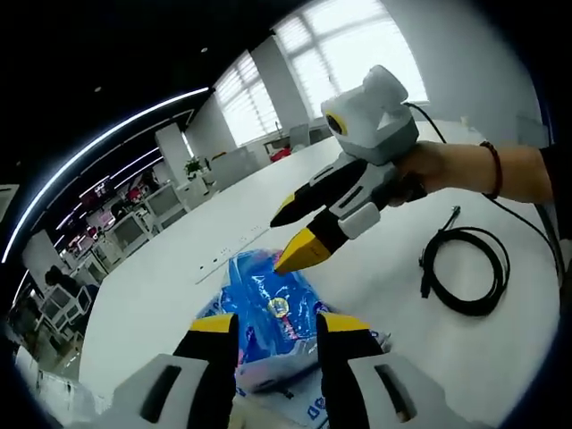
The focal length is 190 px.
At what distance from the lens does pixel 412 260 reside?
0.194 meters

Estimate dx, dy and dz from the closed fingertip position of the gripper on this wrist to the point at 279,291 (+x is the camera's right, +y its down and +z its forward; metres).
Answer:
(0.001, 0.008, 0.041)

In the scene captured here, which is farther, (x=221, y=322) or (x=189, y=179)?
(x=189, y=179)

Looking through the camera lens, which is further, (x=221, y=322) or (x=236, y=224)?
(x=236, y=224)

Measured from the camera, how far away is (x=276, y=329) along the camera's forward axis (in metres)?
0.132

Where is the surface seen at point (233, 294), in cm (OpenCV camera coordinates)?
(-4.4, 6.2, 16.5)

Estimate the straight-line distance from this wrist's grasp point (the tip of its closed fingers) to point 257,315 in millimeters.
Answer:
29

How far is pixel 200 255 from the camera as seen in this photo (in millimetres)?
414

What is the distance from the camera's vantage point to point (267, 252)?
220mm

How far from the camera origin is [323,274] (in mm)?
239

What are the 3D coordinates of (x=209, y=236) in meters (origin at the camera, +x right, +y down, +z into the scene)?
(-0.196, 0.025, 0.493)

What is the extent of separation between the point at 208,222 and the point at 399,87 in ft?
1.980

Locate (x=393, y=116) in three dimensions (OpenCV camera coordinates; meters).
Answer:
(0.088, -0.087, 0.111)

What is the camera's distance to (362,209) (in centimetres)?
12.2

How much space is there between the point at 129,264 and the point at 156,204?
169.9cm

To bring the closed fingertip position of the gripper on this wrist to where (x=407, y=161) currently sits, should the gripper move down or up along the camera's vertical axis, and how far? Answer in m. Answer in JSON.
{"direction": "up", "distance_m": 0.106}

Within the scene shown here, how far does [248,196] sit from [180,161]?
5.618 meters

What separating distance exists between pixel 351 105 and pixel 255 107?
392.7 centimetres

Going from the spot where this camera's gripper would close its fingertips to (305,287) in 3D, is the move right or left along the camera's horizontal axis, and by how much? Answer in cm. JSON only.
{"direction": "right", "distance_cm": 2.4}

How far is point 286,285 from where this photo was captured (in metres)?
0.171

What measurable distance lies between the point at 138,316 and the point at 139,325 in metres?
0.034

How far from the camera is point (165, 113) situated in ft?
12.281

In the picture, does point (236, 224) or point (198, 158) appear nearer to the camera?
point (236, 224)

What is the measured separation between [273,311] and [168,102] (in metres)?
4.623

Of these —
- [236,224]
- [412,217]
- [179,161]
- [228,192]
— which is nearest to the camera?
[412,217]

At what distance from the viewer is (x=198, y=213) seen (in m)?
0.760

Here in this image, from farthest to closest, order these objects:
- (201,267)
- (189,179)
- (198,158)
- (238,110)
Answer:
(238,110)
(198,158)
(189,179)
(201,267)
